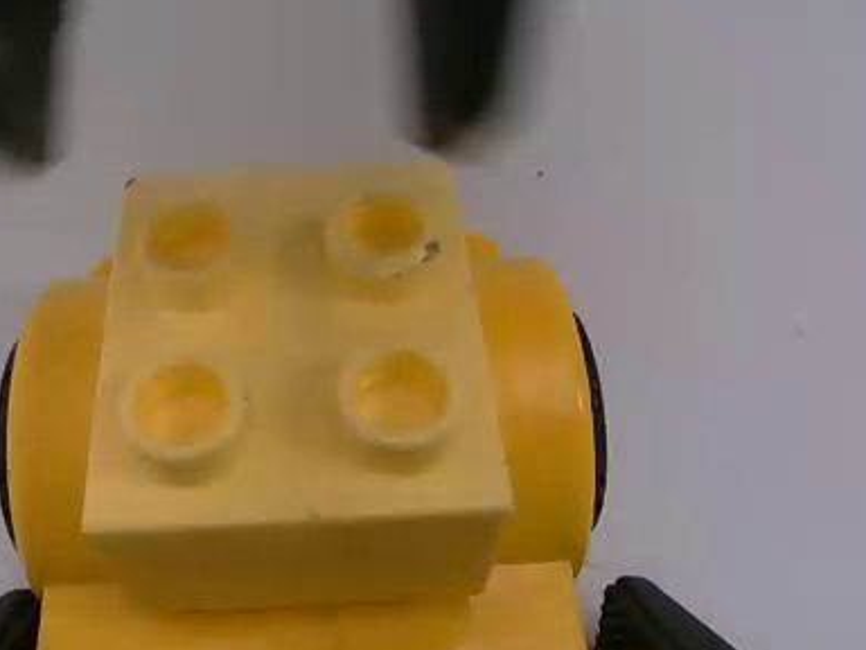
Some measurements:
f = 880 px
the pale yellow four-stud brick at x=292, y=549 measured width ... 3 cm
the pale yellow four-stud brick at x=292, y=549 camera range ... 7 cm
